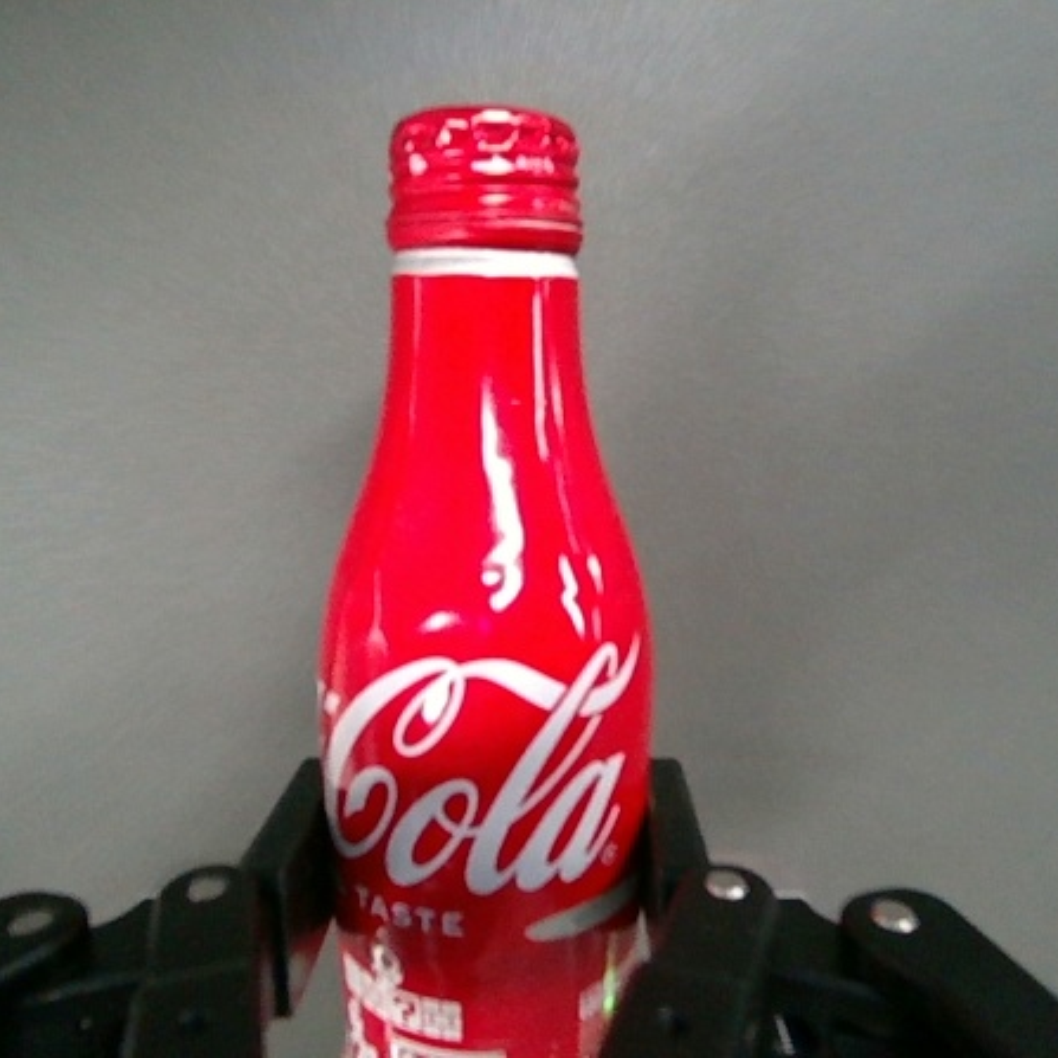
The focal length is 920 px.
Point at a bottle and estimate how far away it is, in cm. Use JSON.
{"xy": [486, 609], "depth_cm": 11.5}
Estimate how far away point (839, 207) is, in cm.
24.7
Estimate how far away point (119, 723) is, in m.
0.241
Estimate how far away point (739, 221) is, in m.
0.244
